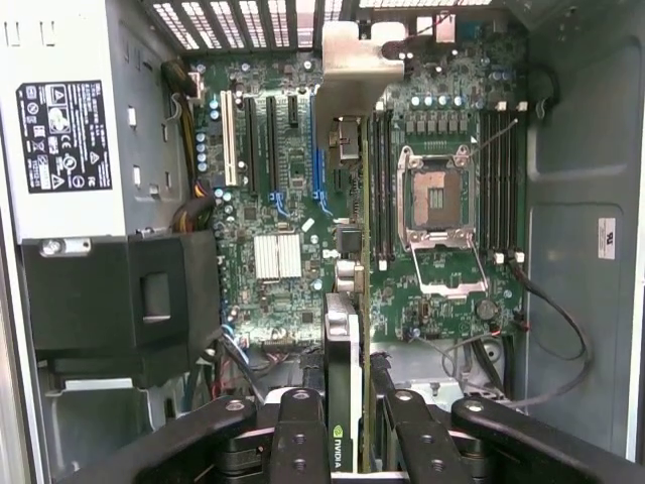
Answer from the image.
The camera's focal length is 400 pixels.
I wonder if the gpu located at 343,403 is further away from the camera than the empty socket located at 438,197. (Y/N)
N

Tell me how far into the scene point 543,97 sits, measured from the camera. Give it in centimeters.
36.1 cm

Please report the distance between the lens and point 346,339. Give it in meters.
0.129 m

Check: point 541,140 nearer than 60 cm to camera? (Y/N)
Y

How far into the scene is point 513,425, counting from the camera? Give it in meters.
0.091 m

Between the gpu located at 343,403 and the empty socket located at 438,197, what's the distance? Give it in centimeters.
30.1 cm

